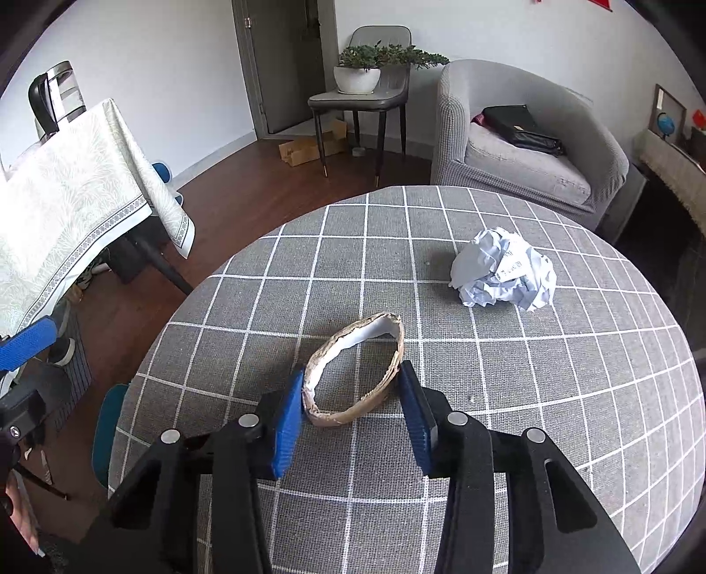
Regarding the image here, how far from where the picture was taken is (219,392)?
125mm

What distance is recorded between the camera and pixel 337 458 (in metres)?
0.10

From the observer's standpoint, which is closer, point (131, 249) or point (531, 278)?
point (531, 278)

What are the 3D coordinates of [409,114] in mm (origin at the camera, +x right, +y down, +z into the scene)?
(315, -1012, 1228)

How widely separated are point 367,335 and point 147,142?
193.5 cm

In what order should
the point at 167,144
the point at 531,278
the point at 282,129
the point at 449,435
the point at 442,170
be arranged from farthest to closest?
the point at 282,129, the point at 167,144, the point at 442,170, the point at 531,278, the point at 449,435

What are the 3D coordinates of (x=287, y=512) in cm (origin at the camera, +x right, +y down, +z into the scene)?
(-2.8, 9.4, 8.9)

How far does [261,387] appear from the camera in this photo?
5.01 inches

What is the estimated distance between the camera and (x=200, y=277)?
3.029 ft

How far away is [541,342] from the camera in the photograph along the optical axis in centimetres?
13.1

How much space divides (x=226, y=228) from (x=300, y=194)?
38.9 cm

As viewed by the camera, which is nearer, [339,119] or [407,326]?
[407,326]

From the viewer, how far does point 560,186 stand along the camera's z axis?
2.095ft

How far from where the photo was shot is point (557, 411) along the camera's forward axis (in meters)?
0.10

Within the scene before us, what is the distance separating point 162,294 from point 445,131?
1.17 meters

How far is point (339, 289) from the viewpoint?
0.16 m

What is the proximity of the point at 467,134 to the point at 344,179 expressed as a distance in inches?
28.98

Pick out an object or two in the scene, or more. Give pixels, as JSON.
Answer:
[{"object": "cardboard ring", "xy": [353, 375]}]
